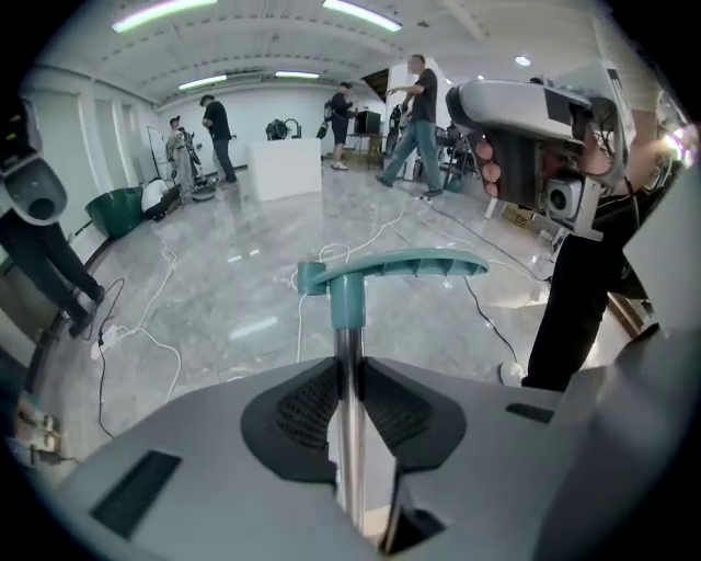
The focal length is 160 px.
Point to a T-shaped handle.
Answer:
(395, 268)

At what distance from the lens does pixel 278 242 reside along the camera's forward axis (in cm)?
94.5

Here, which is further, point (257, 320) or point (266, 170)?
point (266, 170)

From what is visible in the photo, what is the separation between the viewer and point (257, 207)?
54.66 inches

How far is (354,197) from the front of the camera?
1.640 metres

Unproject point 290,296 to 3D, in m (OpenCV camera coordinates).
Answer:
(-0.247, 0.072, 0.659)

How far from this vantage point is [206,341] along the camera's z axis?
0.475m

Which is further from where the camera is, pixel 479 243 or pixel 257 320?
pixel 479 243

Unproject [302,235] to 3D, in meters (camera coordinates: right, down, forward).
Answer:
(-0.307, -0.284, 1.024)

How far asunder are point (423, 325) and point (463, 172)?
3615 mm

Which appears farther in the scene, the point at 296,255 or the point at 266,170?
the point at 266,170

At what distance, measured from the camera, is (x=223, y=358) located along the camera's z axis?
0.444 meters

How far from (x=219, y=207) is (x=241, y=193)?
0.488 metres

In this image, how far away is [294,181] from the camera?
1.565m

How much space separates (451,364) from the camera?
18.84 inches

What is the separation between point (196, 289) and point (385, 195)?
192.8cm

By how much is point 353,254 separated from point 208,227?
1272 millimetres

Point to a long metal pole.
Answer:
(347, 361)

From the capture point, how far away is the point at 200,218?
1262 millimetres
